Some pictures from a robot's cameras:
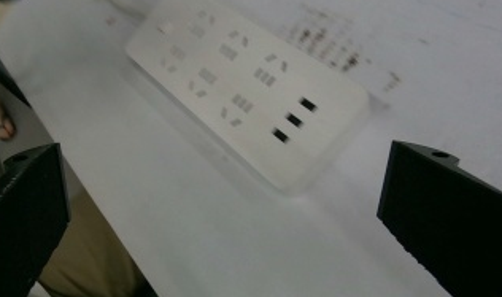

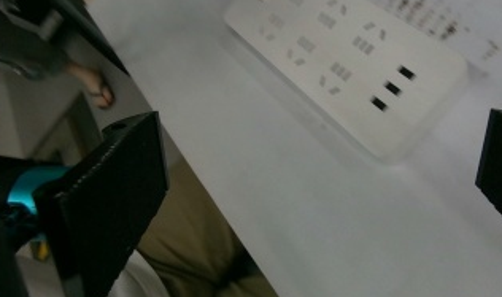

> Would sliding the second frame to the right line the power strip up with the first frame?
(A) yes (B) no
B
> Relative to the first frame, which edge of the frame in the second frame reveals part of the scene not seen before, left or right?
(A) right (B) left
B
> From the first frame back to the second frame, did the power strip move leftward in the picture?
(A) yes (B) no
B
